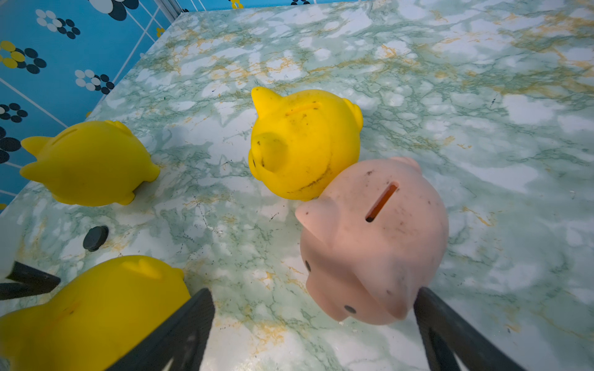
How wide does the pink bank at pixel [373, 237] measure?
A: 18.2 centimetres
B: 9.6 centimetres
B: 9.6 centimetres
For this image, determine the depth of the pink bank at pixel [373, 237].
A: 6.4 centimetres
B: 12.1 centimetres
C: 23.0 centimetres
B: 12.1 centimetres
